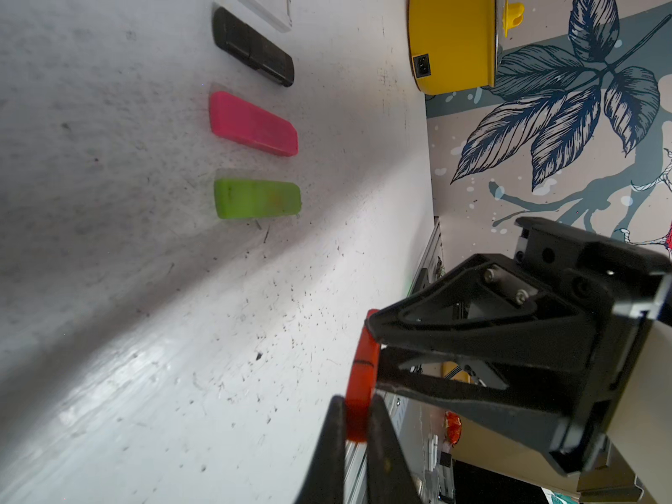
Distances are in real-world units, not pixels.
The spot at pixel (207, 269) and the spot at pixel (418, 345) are 99 millimetres apart.
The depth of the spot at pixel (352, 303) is 271 millimetres.
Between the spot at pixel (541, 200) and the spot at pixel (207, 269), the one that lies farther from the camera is the spot at pixel (541, 200).
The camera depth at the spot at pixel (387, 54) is 348 millimetres.
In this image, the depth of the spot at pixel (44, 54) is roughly 88 millimetres.
